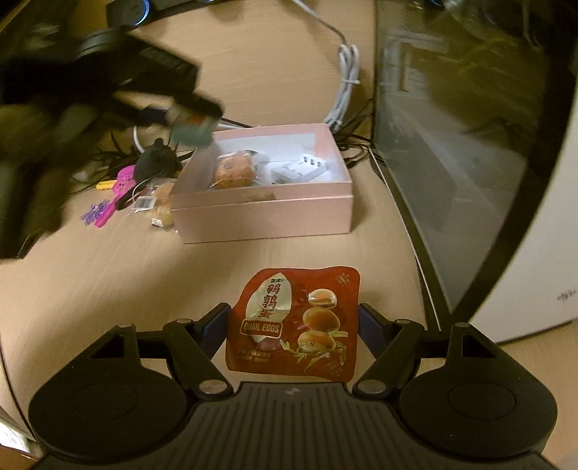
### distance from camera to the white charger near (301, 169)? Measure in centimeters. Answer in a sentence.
Along the camera's viewing axis, the white charger near (301, 169) is 40.8 centimeters out.

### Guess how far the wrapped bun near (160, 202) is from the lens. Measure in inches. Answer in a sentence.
The z-distance from the camera to the wrapped bun near (160, 202) is 12.3 inches.

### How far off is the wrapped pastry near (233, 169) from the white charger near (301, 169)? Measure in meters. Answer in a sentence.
A string stretched from the white charger near (301, 169) to the wrapped pastry near (233, 169) would measure 0.107 meters.

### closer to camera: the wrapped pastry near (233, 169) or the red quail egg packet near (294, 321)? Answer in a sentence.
Between the wrapped pastry near (233, 169) and the red quail egg packet near (294, 321), the lens is nearest to the red quail egg packet.

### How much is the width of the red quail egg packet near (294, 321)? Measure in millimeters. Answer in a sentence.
The red quail egg packet near (294, 321) is roughly 62 millimeters across.

